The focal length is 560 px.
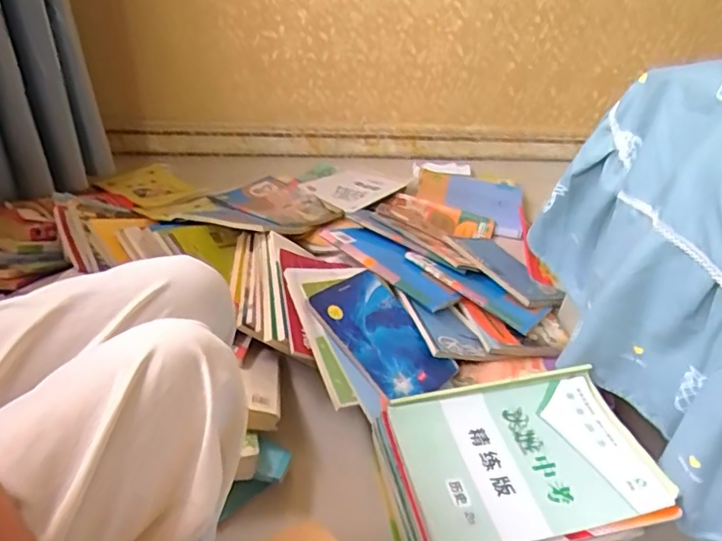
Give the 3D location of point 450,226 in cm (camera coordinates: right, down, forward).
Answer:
(21.5, -10.5, 133.7)

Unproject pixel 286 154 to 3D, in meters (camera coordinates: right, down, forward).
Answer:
(-0.225, -0.348, 1.672)

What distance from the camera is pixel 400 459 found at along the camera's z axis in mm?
692

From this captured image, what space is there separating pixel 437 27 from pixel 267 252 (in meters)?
1.122

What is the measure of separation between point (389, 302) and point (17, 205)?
0.769m

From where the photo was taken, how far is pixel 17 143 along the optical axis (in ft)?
3.858

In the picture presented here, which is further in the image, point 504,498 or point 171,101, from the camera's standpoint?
point 171,101

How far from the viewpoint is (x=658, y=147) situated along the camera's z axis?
771mm

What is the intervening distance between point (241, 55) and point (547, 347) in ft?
3.762

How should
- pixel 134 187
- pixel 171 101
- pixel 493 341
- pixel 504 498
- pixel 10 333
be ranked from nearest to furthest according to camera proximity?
pixel 10 333 → pixel 504 498 → pixel 493 341 → pixel 134 187 → pixel 171 101

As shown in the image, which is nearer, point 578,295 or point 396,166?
point 578,295

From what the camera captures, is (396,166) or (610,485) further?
(396,166)

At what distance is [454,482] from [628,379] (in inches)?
12.27

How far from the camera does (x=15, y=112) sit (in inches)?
45.61

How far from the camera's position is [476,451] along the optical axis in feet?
2.225

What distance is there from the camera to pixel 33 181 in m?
1.211

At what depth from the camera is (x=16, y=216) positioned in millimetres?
1067

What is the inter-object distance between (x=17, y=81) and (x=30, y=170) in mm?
182

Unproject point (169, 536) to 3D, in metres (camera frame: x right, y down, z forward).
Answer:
(-0.125, 0.174, 0.363)

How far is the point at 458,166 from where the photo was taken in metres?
1.629

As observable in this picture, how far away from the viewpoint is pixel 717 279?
599 millimetres

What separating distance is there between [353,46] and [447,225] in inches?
26.16

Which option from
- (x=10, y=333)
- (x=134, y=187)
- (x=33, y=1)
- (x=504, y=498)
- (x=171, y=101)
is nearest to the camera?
(x=10, y=333)
